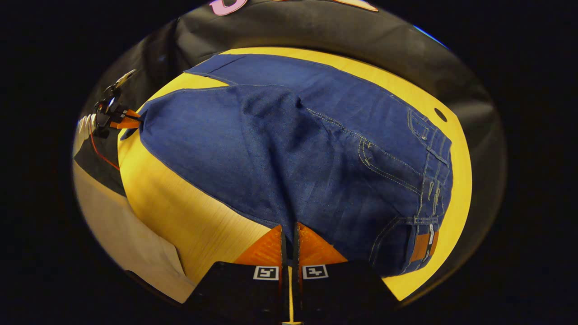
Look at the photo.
Query: I need to know: is the table near <189, 216> nearer the camera than point <310, 260> is?
A) No B) Yes
Result: A
Query: Is point <389, 243> farther from the camera than point <175, 148>, or is it the other way around?
A) point <389, 243> B) point <175, 148>
Result: B
Query: Can you tell how far point <379, 247> is from the camera?
A) 56.5 cm B) 12.7 cm C) 34.4 cm D) 20.9 cm
Result: B
